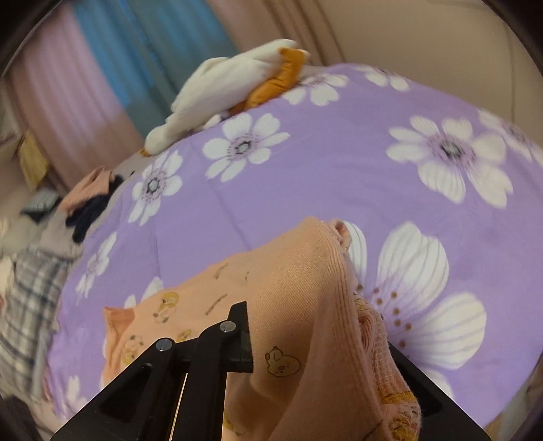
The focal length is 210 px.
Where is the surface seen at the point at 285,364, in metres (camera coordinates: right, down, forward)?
(0.005, 0.049, 0.067)

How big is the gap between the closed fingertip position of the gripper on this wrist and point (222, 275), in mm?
116

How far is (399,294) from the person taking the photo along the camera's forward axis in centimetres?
15.2

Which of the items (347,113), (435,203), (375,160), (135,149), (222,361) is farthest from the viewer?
(135,149)

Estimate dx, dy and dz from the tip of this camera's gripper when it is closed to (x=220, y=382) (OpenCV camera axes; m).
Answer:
(-0.016, 0.009, -0.079)

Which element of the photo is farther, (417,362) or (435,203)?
(435,203)

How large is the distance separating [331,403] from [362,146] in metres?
0.370

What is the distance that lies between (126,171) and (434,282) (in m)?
1.186

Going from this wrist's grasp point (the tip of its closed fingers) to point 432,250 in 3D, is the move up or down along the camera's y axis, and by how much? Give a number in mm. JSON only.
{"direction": "up", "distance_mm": 20}

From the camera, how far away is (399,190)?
8.92 inches

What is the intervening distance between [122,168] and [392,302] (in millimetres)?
1340

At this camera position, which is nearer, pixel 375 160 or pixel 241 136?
pixel 375 160

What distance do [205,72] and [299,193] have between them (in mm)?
559

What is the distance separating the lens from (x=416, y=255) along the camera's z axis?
167 mm

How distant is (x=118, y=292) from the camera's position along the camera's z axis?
33.7cm

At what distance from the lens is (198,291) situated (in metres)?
0.237

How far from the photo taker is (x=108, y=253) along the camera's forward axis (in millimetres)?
486

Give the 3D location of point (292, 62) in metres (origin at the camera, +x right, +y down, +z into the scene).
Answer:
(0.061, -0.481, 0.446)

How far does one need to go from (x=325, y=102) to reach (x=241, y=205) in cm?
40.8

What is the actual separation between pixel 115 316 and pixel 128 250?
249 mm

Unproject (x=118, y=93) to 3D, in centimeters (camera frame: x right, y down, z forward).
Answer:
(-100.1, -92.3, 87.0)

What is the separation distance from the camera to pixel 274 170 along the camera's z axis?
14.85 inches

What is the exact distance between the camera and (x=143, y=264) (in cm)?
35.6

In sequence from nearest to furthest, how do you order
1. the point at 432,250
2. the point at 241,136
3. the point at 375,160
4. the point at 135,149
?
1. the point at 432,250
2. the point at 375,160
3. the point at 241,136
4. the point at 135,149

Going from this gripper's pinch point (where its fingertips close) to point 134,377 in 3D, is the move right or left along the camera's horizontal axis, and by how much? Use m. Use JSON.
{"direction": "left", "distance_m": 0.048}

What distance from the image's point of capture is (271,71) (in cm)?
50.0

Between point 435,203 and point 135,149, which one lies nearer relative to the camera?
point 435,203
